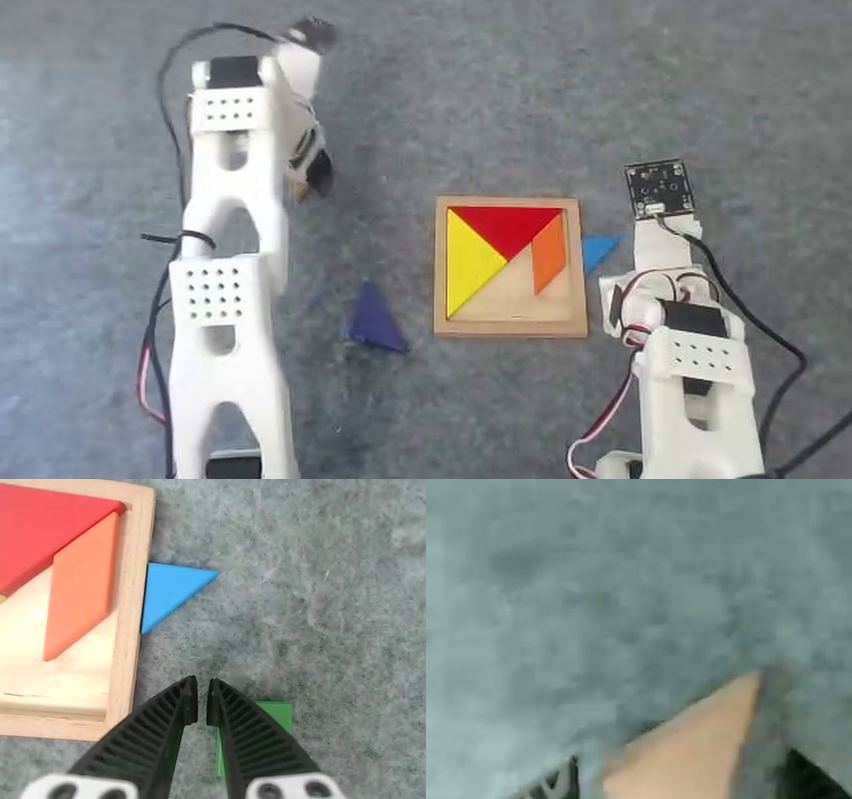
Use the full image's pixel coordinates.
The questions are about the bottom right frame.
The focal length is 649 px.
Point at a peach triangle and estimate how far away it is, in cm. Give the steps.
Position in the image: (685, 785)
Opposite edges: (619, 759), (728, 788)
Size in pixels = sqrt((728 - 619)^2 + (788 - 759)^2) = 113 px
Actual size: about 2.2 cm
Depth = focal length * actual size / size in pixels = 649 * 2.2 / 113 = 12.6 cm
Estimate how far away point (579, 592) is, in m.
0.117
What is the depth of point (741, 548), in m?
0.112
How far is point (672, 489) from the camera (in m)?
0.111
